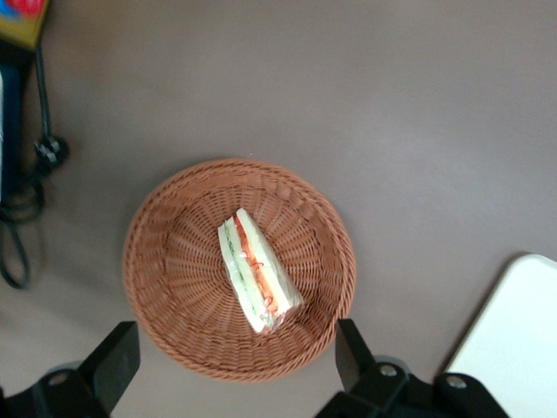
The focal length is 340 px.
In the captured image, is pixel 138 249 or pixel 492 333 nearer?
pixel 138 249

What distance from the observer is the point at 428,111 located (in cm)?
43.3

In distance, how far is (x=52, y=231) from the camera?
0.479m

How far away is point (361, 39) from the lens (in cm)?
42.3

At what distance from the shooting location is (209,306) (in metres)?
0.477

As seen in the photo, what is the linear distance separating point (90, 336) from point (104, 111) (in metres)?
0.330

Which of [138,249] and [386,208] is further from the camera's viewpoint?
[386,208]

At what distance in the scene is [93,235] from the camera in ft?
1.567

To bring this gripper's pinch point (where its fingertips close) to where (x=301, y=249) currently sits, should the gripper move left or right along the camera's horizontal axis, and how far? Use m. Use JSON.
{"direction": "right", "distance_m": 0.040}

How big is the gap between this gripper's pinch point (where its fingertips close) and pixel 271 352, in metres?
0.330

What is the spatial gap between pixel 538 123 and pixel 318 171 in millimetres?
287

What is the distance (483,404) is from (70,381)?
11.7cm

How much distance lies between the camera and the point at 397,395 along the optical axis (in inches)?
3.70

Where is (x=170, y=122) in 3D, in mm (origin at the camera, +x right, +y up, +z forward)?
(-148, 121, 448)

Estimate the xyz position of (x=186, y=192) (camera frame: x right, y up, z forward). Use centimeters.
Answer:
(-12.0, 2.7, 43.1)

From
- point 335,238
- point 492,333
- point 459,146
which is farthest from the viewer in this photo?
point 492,333

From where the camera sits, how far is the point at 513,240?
457 millimetres

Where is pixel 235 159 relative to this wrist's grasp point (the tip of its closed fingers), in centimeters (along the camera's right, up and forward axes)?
(-4.2, 11.6, 23.5)

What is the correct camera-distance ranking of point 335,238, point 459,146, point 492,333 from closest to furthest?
1. point 335,238
2. point 459,146
3. point 492,333

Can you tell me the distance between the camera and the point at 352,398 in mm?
86

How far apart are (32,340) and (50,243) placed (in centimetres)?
16.0

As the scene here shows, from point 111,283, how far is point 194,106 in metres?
0.280

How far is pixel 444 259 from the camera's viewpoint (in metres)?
0.465

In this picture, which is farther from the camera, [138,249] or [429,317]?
[429,317]

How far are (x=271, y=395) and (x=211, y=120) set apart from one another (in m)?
0.411

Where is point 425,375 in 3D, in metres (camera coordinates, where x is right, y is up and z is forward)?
(0.212, -0.239, 0.495)

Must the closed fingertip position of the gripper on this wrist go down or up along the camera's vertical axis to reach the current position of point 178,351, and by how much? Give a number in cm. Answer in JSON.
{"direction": "down", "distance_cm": 13.3}
